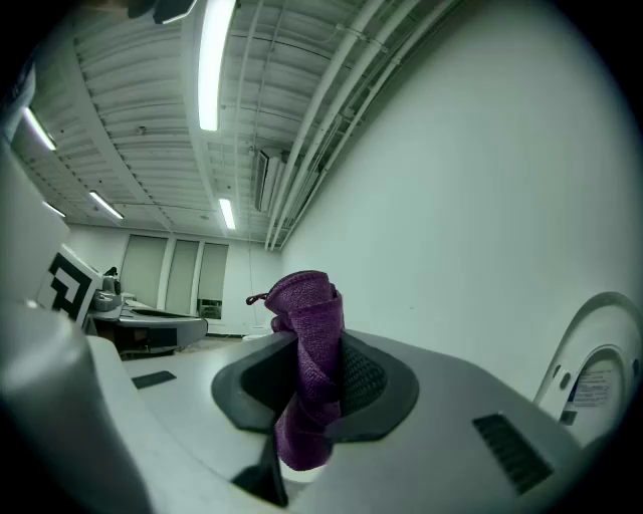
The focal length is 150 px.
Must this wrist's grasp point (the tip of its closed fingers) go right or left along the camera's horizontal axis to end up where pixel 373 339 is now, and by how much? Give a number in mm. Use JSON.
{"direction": "right", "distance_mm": 40}

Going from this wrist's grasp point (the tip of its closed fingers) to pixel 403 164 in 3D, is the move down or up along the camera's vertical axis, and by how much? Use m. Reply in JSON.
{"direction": "up", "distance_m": 0.598}

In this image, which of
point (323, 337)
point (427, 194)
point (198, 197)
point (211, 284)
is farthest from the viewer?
point (211, 284)

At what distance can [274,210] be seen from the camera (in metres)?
2.534

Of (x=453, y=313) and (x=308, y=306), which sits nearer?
(x=308, y=306)

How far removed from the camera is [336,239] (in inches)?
59.30

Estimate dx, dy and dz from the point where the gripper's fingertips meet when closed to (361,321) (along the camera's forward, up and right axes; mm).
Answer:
(915, -447, 315)

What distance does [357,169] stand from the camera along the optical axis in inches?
49.16

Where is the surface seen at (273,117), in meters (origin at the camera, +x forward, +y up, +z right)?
(1.301, 1.480, -0.490)

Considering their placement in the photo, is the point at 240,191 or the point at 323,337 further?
the point at 240,191

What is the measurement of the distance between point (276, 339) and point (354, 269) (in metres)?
1.143

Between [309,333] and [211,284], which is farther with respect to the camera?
[211,284]

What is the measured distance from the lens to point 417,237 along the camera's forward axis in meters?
0.696

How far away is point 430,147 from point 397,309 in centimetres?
91.1

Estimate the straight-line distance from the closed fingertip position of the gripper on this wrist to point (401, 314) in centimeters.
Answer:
82.1

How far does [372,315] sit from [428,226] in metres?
0.644

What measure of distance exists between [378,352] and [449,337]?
2.396 ft

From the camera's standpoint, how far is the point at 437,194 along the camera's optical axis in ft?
1.946

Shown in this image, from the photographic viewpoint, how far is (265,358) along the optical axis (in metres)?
0.061

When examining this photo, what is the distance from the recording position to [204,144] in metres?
1.431

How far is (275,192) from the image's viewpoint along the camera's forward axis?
86.98 inches

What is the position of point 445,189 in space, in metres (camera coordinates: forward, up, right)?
(0.553, 0.296, 0.590)

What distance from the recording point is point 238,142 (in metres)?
1.539

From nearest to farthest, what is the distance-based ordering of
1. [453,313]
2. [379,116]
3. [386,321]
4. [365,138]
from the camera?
[453,313]
[386,321]
[379,116]
[365,138]

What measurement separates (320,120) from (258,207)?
1.827 meters

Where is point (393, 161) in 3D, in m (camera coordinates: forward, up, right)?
(0.860, 0.611, 0.497)

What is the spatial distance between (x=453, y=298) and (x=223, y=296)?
175.16 inches
